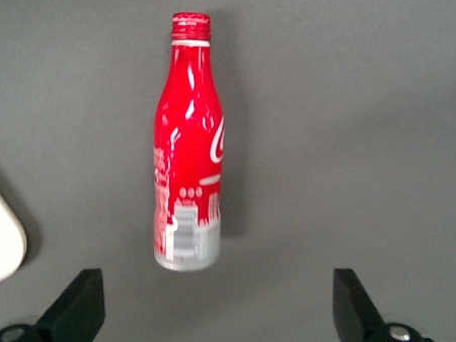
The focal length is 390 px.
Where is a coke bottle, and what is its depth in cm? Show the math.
Location: (187, 180)
Edges: (188, 12), (188, 271)
Span in pixels = 271 − 12 = 259 px
Real span ≈ 18.6 cm
Distance from the camera = focal length × real span ÷ span in pixels = 390 × 18.6 ÷ 259 = 28.0 cm
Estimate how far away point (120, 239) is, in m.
0.339
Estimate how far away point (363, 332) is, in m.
0.104
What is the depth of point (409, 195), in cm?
32.8
